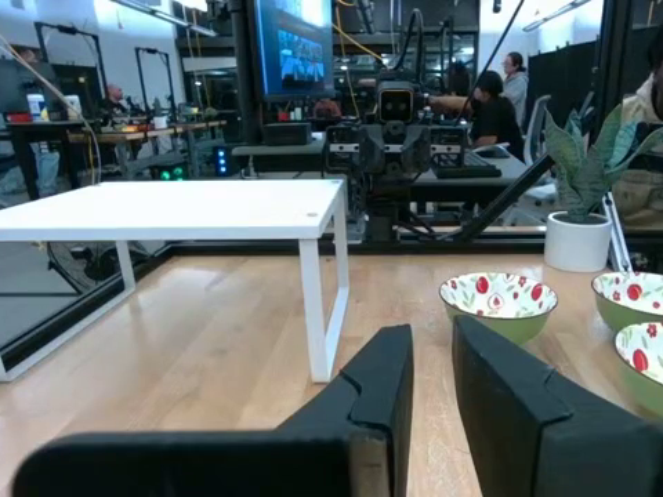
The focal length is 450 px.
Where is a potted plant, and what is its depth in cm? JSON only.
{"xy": [589, 167], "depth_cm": 65.4}
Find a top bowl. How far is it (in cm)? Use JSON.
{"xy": [640, 297], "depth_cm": 51.8}
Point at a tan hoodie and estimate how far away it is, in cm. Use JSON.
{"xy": [649, 195], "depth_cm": 82.3}
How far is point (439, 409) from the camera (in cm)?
37.7
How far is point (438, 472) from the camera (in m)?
0.314
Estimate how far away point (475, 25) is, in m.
4.303
